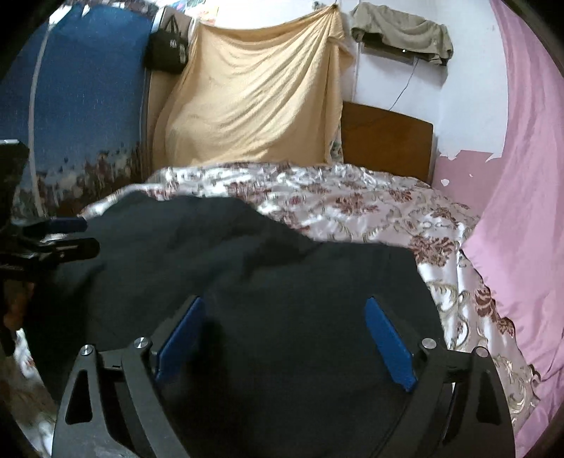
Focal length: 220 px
How far away from the viewer does the spot at pixel x=134, y=179 sit (millimeters)? Return JSON.
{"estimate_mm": 1046}
Guess how far the spot at pixel x=457, y=165 is from the lens. Give it in millimeters. Return JSON.
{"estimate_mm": 968}
please estimate depth for the spot at pixel x=189, y=126
Give it in millimeters. Return JSON.
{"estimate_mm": 1046}
Is the spot at pixel x=250, y=170 nearer the camera than the spot at pixel x=377, y=161 is? Return JSON.
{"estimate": true}
Could you work out the distance between the spot at pixel x=189, y=126 and the spot at pixel x=257, y=127 (millimeters)? Return JSON.
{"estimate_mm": 401}
Between the spot at pixel x=457, y=165 and the spot at pixel x=134, y=179, what's the distance (millimeters)? Return JSON.
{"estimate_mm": 1976}
What's the distance to the spot at pixel x=257, y=127 from the camera position (millimeters)? Return JSON.
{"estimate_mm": 1111}
distance from camera to the spot at pixel x=138, y=133 (millimeters)? Return JSON.
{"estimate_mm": 1006}
